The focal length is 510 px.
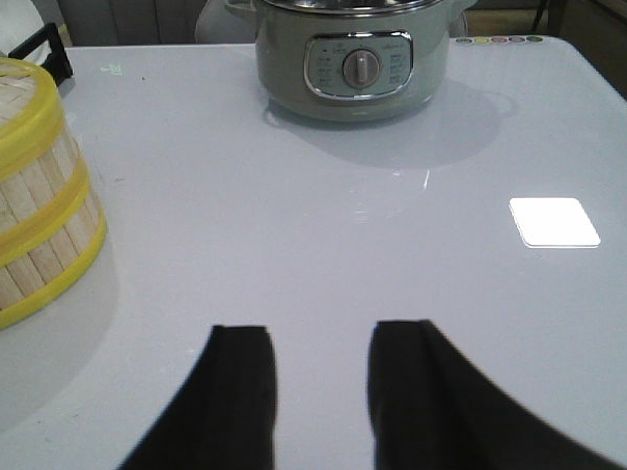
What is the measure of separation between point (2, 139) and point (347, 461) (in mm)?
313

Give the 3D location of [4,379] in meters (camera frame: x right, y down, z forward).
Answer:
(-0.219, 0.102, 0.369)

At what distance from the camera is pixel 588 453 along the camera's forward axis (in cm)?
6.9

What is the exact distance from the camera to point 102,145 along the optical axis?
611 millimetres

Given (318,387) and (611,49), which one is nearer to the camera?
(318,387)

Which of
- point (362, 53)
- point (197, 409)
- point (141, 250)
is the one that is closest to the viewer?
point (197, 409)

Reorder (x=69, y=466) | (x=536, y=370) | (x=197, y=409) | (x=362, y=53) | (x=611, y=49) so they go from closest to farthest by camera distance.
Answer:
(x=197, y=409) < (x=69, y=466) < (x=536, y=370) < (x=362, y=53) < (x=611, y=49)

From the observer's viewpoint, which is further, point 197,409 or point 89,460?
point 89,460

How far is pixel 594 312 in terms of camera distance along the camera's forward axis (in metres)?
0.40

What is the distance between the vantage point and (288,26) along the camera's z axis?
55.2 centimetres

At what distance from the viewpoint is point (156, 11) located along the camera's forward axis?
142.7 centimetres

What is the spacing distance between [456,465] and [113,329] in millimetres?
371

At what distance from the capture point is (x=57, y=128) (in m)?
0.41

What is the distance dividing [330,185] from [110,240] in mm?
221

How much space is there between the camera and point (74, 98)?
0.71 m

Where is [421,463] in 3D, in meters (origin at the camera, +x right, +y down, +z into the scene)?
(0.016, 0.033, 0.076)

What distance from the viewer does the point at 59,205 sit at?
409 millimetres

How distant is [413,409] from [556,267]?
39.3 centimetres

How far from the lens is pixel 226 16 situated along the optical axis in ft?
2.96

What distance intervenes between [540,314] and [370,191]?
20.0 centimetres

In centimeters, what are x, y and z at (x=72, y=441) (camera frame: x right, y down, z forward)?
(-15.4, 13.1, 33.2)

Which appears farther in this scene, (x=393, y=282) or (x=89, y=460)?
(x=393, y=282)

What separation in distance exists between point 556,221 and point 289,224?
249 mm
